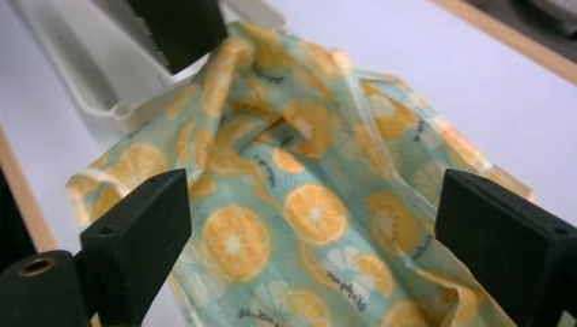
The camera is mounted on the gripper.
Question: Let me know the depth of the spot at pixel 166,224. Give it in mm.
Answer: 80 mm

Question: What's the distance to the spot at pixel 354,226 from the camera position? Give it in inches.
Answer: 9.1 in

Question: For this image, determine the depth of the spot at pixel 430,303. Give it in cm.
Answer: 19.8 cm

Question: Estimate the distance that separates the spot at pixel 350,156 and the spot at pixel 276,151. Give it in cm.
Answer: 6.9 cm

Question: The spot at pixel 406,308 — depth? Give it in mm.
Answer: 202 mm

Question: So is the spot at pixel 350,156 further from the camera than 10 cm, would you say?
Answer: yes

